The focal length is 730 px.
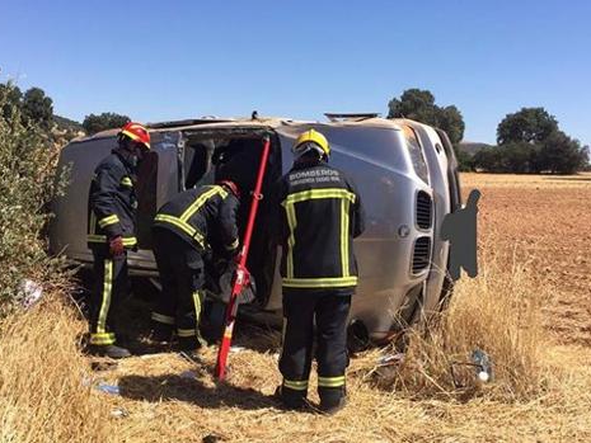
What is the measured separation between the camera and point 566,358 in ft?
17.8

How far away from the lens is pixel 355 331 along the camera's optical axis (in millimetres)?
5375

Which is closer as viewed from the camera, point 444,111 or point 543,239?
point 543,239

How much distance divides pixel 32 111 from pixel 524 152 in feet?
215

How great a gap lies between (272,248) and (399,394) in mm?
1378

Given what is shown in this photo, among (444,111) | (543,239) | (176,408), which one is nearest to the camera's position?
(176,408)

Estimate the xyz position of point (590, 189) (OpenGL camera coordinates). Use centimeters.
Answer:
(1388, 150, -3448)

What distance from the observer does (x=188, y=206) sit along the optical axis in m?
5.47

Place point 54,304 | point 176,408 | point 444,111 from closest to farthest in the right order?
point 176,408 < point 54,304 < point 444,111

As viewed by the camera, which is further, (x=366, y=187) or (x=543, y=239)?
(x=543, y=239)

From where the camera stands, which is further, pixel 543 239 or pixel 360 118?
pixel 543 239

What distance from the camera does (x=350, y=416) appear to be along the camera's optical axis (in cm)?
440

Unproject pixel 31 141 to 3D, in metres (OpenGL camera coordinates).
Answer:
(-2.23, 0.67, -6.06)

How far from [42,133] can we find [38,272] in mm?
1649

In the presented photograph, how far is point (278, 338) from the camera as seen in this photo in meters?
5.76

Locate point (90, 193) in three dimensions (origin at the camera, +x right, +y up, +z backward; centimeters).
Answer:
(-162, 22, -571)

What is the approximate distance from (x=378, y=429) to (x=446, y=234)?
5.22 ft

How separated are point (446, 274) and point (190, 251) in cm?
190

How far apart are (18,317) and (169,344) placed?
159cm

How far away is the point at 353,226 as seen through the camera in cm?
472

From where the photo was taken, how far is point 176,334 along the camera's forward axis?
5710mm

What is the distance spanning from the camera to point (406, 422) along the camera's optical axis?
4.31m

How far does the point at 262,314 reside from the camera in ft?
18.4
